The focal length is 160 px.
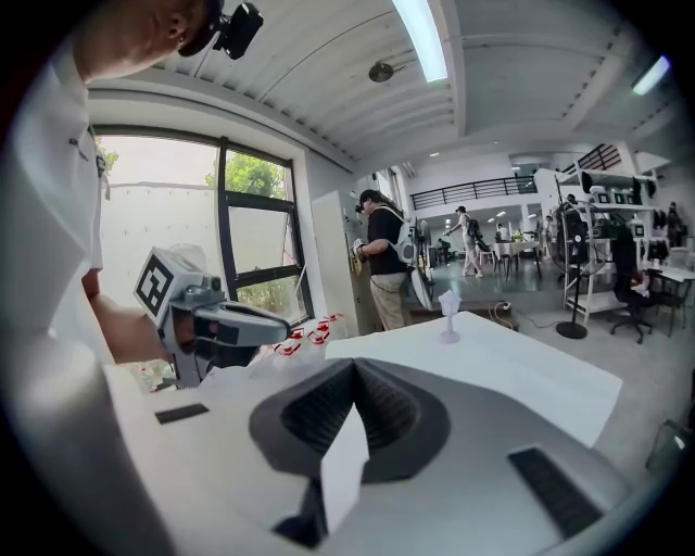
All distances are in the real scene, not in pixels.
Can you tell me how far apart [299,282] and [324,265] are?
1.525 feet

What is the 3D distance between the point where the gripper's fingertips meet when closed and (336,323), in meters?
1.680

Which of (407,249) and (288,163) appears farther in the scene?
(288,163)

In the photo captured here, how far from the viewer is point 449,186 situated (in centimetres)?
617.3

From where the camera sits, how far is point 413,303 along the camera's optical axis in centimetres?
262.8

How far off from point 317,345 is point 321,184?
2.037 metres

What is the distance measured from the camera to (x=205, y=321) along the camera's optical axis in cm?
14.2

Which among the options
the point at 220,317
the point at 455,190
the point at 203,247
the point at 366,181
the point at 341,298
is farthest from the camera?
the point at 455,190

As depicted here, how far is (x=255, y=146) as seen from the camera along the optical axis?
1.449 m

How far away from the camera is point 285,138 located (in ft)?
5.003

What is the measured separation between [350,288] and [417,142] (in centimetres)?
246.4

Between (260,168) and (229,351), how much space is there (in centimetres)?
225.0

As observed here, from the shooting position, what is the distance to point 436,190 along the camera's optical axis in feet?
21.440

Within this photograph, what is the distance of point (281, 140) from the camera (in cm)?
148.9

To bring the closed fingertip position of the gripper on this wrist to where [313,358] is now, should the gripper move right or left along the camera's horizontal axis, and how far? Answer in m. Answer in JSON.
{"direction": "left", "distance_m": 0.312}

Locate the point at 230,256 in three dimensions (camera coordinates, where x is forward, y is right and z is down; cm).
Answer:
(130.3, -112.5, -18.1)

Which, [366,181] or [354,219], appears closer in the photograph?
[354,219]

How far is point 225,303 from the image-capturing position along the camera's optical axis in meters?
0.192

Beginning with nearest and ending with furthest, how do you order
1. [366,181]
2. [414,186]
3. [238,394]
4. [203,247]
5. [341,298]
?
[238,394] → [203,247] → [341,298] → [366,181] → [414,186]

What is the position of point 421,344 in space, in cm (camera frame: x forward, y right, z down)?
(55.3, 25.7, 25.4)

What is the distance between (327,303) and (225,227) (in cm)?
136.7

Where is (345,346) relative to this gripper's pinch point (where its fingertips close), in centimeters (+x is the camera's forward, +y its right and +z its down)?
(52.9, -2.0, 23.5)

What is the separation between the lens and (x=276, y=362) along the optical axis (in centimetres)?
110.4

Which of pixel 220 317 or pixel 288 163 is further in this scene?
pixel 288 163

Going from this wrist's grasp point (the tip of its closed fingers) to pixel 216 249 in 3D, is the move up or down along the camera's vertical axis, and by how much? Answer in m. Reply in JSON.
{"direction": "up", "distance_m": 0.305}

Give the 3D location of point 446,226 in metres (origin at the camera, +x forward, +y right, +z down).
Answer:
(6.736, 4.330, -2.295)

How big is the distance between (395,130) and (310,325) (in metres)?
3.022
